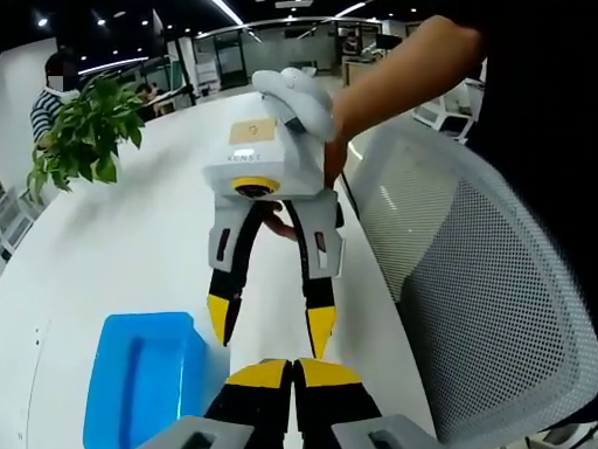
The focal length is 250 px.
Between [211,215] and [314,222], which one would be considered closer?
[314,222]

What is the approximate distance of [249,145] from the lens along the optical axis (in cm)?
12.2

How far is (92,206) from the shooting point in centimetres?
54.7

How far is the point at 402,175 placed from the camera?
0.342m

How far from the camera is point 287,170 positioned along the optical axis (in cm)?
12.4

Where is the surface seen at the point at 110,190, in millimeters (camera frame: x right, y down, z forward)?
(-587, -125, 605)

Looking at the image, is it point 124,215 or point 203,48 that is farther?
point 203,48

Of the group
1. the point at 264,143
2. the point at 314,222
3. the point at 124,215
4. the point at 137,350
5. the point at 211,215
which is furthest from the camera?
the point at 124,215

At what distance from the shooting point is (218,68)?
16.432ft

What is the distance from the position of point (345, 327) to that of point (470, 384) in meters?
0.149

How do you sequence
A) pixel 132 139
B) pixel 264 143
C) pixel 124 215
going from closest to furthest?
pixel 264 143, pixel 124 215, pixel 132 139

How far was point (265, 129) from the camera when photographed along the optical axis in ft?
0.405

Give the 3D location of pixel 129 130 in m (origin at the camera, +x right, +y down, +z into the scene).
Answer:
(-0.419, -0.248, 0.480)

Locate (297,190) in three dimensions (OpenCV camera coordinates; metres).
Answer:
(-0.001, -0.021, 0.149)

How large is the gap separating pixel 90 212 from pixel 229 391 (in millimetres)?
739

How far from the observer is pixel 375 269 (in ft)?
0.982

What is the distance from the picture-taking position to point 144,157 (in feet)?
2.560

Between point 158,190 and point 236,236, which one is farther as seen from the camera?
point 158,190

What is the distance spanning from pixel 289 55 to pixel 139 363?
6.407 m

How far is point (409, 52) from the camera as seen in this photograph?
0.190m

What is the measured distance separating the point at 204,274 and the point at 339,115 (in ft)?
0.853

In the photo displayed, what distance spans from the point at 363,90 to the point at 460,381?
0.980ft

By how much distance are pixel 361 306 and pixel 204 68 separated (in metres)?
6.608
